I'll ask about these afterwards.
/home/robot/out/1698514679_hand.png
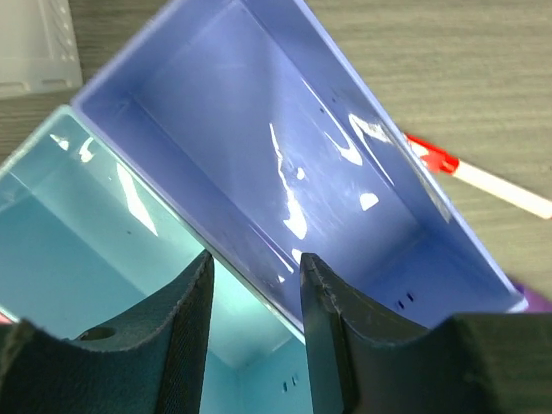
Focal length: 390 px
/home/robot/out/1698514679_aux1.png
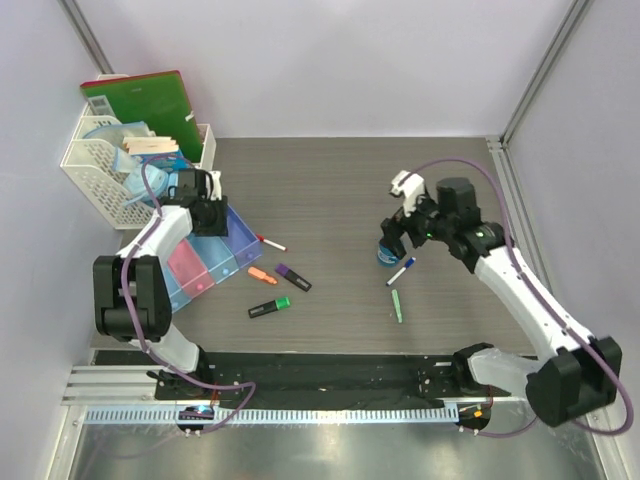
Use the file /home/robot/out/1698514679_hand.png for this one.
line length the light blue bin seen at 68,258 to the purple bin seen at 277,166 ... 10.7 centimetres
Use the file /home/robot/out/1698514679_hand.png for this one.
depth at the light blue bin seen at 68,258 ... 17.9 centimetres
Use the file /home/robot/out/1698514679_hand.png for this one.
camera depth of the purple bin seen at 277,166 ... 19.1 centimetres
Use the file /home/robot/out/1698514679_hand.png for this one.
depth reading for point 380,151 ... 17.7 centimetres
